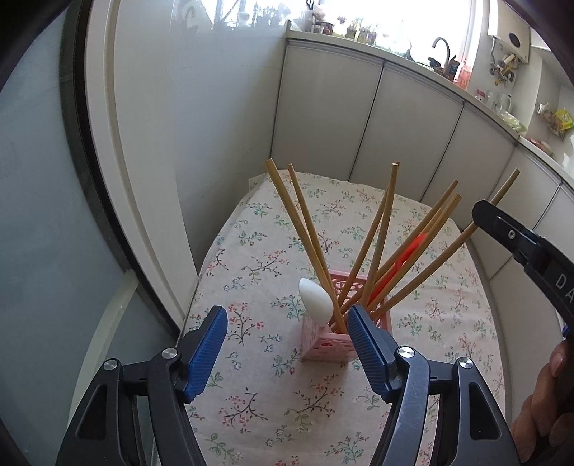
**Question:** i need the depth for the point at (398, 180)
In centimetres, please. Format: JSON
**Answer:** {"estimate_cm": 95.0}

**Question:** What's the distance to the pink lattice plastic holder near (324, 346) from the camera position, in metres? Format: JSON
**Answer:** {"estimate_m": 0.212}

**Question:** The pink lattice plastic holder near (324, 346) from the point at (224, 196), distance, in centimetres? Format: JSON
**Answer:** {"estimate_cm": 55.1}

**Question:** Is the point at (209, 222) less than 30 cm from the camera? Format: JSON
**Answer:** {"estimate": false}

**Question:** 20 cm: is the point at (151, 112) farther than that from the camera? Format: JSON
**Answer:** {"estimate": false}

